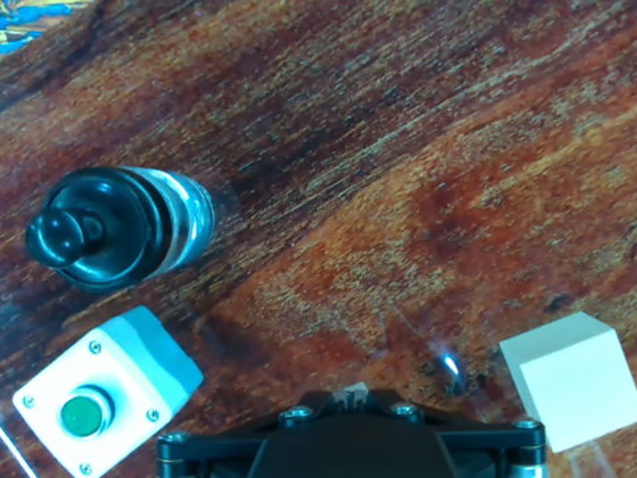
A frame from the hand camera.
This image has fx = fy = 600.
Query: Give the depth of the surface at x=404, y=134 relative to the camera.
A: 123.2 cm
B: 58.5 cm
C: 84.9 cm
D: 40.3 cm
Result: D
Query: quick q: the surface at x=631, y=329 under 77 cm from the cam?
A: No
B: Yes
Result: B
Query: Does the surface at x=100, y=144 lie beyond 30 cm of the camera?
A: Yes
B: No
Result: A
Query: What's the range from the camera to the surface at x=434, y=209?
A: 19.0 cm
B: 40.5 cm
C: 8.9 cm
D: 86.5 cm
Result: B
Query: Guess how far the surface at x=486, y=357 is from the lens.
A: 5.1 cm
B: 20.4 cm
C: 41.1 cm
D: 10.2 cm
Result: C
